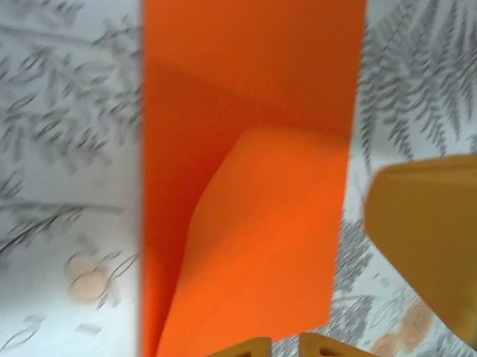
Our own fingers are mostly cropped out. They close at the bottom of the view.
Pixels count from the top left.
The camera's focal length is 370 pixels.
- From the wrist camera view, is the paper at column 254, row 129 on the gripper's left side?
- Yes
